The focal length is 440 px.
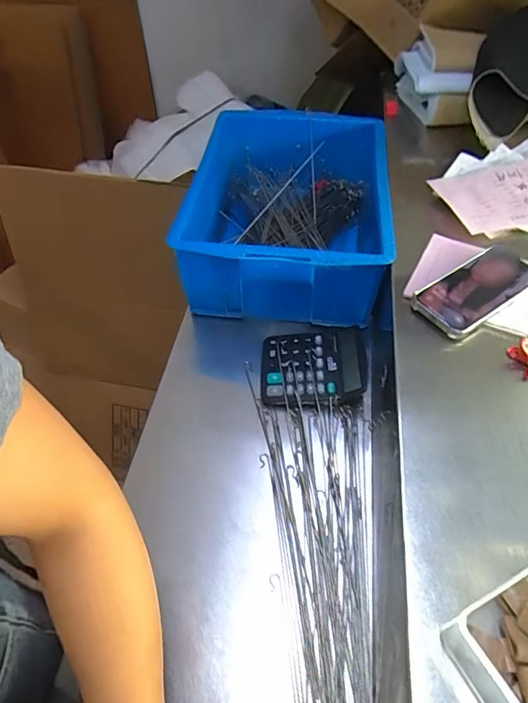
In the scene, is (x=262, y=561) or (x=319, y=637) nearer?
(x=319, y=637)

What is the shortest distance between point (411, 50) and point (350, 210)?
1.091ft

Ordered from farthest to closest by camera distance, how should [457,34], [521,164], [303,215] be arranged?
[457,34] > [303,215] > [521,164]

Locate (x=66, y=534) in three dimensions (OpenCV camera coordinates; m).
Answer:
(-0.125, 0.116, 0.281)

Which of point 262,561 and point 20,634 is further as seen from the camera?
point 262,561

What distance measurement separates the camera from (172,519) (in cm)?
52.4

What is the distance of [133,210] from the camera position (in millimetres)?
998

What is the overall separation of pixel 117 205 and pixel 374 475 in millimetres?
802

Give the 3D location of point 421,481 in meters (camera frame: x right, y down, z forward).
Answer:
(0.140, 0.116, 0.393)

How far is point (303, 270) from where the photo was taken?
0.577 meters

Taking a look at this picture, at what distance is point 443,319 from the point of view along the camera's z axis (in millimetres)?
488

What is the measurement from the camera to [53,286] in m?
1.246

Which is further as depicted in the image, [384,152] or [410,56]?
[410,56]

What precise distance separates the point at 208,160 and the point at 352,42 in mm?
595

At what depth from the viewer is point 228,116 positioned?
80.0cm

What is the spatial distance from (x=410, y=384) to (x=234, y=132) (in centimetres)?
59.9

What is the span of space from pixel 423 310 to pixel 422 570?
27.4 cm

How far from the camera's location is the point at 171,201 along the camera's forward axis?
3.161 ft

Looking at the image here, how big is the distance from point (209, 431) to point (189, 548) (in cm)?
14.8

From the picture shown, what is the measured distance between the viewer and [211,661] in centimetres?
42.7

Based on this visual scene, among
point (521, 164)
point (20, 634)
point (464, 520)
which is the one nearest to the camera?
point (464, 520)

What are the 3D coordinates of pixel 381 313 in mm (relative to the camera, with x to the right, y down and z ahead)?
(174, -56, 656)

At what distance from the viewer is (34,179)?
3.172 feet
